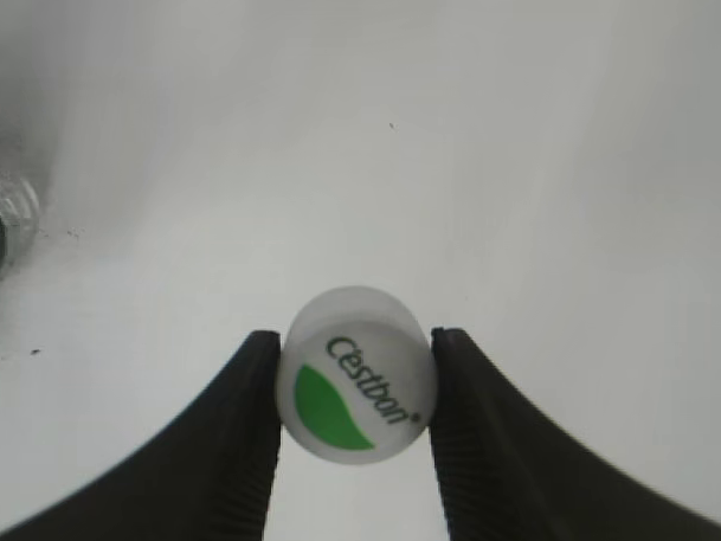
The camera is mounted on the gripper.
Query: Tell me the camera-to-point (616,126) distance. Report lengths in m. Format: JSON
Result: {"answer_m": 0.260}
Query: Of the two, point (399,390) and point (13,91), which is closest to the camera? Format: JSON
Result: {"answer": "point (399,390)"}
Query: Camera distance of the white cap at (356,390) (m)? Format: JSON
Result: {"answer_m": 0.102}
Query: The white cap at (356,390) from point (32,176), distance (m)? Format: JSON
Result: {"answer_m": 0.211}
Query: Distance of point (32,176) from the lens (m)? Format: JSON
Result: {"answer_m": 0.248}
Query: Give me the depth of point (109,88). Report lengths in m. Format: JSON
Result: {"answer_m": 0.240}
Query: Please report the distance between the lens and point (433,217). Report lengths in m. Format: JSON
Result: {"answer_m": 0.266}
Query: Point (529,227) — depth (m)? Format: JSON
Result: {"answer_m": 0.271}
